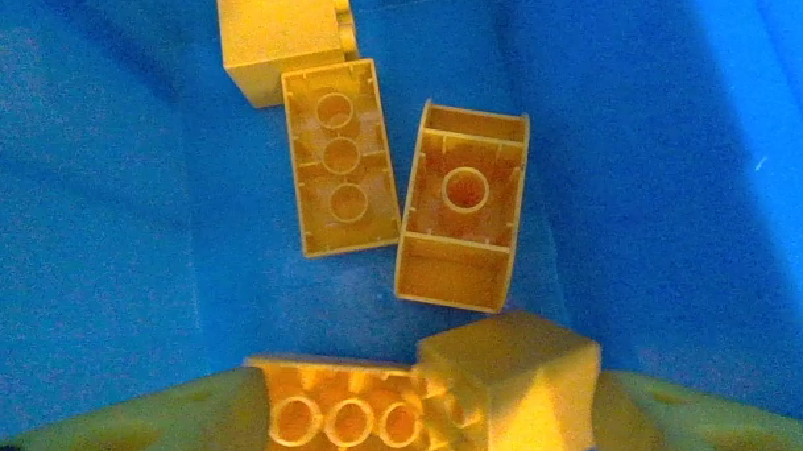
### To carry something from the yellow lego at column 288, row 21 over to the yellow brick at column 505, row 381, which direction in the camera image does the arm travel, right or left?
Right.

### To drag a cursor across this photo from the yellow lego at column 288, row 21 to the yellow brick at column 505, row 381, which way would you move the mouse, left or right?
Right.

